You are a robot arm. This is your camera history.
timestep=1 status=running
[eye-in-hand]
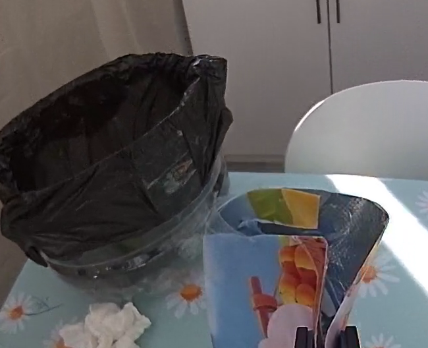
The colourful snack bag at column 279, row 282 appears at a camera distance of 11.7 cm.
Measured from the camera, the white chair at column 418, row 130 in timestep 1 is 50.0 cm away.
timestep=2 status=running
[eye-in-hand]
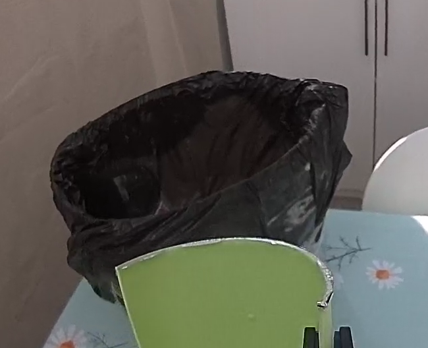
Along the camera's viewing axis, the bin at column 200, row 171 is 48.9 cm out.
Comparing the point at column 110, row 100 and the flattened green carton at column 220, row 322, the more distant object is the point at column 110, row 100.
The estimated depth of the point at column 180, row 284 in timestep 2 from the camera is 13.6 cm.
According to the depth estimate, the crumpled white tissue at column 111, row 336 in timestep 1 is 36.1 cm from the camera.
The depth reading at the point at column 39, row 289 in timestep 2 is 66.7 cm.
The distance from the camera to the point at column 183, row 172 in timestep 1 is 33.8 cm.
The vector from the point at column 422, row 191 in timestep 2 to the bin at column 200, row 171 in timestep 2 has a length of 29.0 cm.
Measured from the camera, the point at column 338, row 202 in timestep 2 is 157.9 cm away.
